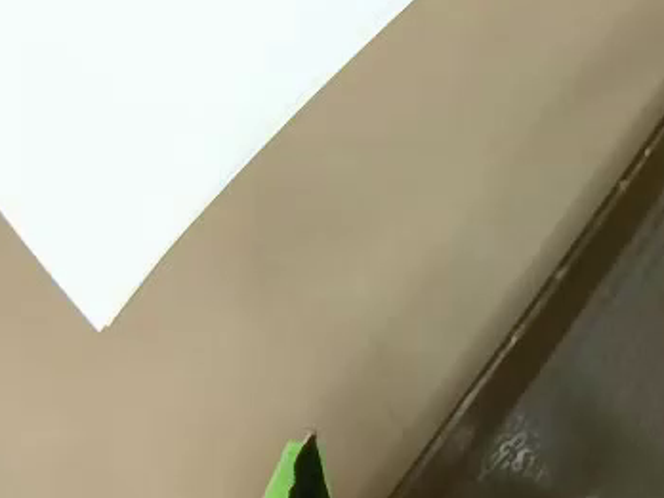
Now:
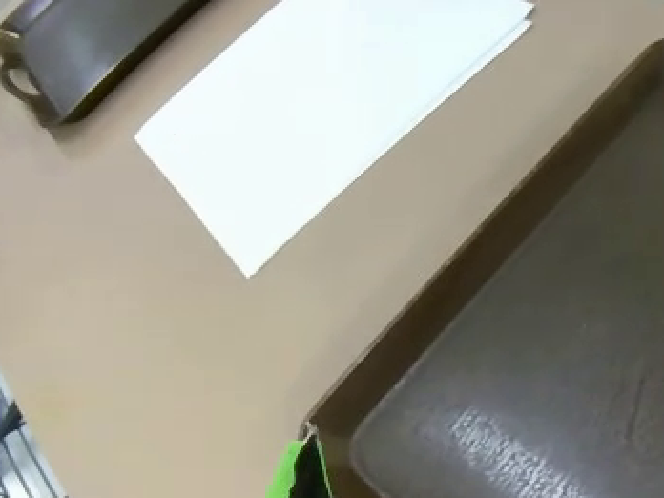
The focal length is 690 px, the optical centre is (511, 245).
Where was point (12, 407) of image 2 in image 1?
out of view
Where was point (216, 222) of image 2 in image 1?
[27, 212]
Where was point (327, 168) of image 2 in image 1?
[223, 105]
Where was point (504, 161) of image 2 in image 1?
[556, 106]
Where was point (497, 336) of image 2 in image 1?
[585, 441]
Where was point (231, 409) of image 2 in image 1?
out of view
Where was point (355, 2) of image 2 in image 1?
out of view
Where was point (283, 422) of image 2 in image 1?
out of view
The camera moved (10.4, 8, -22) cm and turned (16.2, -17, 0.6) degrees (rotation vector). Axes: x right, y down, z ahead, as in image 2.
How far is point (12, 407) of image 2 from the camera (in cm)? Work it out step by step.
Match in image 1: out of view, so can't triangulate
Depth ≈ 58.9 cm
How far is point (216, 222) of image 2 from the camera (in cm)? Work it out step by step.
Match in image 1: (27, 212)
Lens distortion: too large to triangulate
Depth ≈ 49.9 cm
